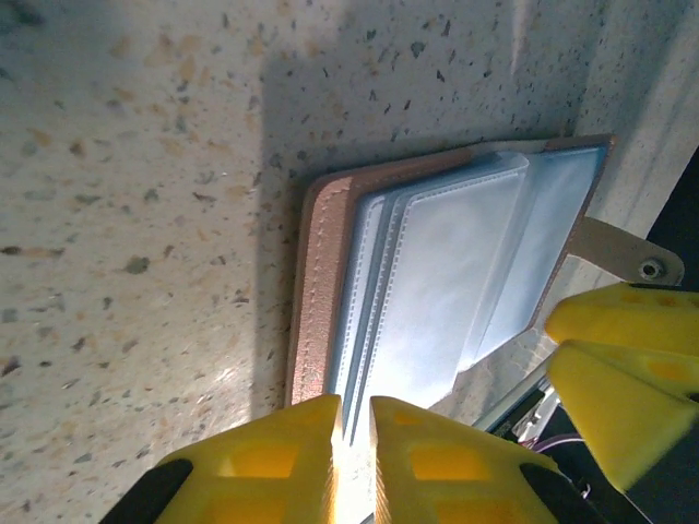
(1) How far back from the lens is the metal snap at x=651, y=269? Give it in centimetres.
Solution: About 18.4 centimetres
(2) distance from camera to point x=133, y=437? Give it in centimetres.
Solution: About 8.7 centimetres
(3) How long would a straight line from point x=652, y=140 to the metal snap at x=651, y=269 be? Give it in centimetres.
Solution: About 14.7 centimetres
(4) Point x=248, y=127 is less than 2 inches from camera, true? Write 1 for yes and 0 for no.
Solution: 0
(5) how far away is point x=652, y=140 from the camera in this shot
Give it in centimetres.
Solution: About 28.1 centimetres
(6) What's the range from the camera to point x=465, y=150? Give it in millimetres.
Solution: About 118 millimetres
